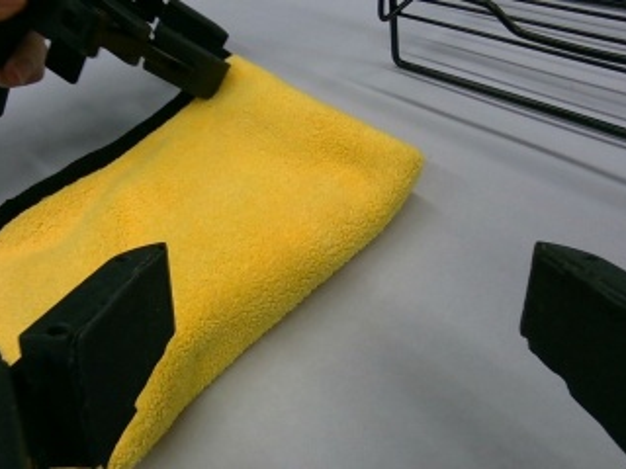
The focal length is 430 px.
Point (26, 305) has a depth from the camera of 18 centimetres.
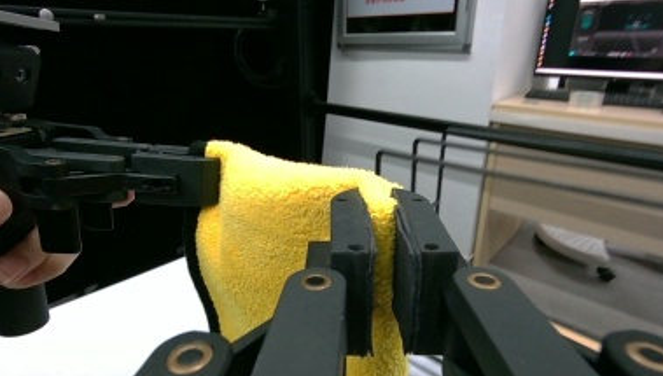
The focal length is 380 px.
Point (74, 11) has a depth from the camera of 105 centimetres.
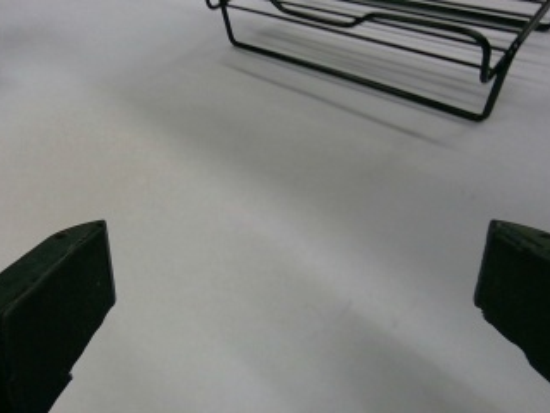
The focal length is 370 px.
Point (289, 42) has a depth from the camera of 29 centimetres.
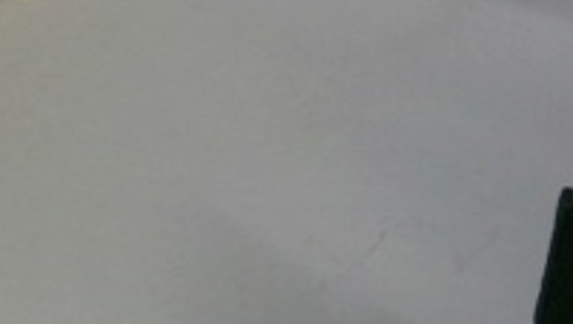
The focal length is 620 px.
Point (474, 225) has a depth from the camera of 16 centimetres.
